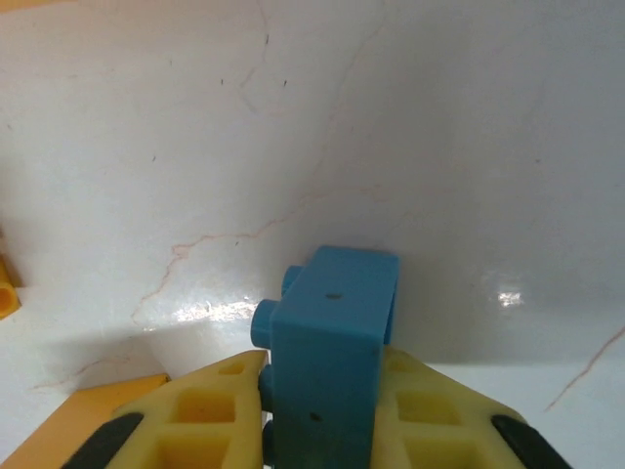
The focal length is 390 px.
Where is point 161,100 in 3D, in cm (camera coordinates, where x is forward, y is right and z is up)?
(8.6, -3.3, 3.0)

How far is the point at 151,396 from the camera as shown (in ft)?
0.23

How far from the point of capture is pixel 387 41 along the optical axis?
0.07 meters

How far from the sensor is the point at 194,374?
0.08 metres

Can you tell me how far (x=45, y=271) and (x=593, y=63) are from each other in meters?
0.14

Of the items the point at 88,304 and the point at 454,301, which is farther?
the point at 88,304

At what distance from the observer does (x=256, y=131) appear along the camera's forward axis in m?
0.08

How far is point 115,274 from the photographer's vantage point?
10.6 centimetres

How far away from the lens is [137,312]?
0.11 meters

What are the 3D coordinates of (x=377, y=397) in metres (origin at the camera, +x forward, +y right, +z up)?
(0.069, 0.012, -0.029)

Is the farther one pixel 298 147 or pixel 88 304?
pixel 88 304

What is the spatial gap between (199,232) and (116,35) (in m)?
0.05

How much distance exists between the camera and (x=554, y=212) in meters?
0.08

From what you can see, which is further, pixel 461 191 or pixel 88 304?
pixel 88 304

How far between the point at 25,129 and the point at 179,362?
0.242 feet

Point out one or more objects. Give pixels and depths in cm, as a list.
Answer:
- blue lego (337, 294): 7.1 cm
- blue brick (332, 333): 6.2 cm
- table (439, 147): 7.9 cm

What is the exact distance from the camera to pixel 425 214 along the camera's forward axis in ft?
0.28

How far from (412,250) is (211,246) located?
4.9cm
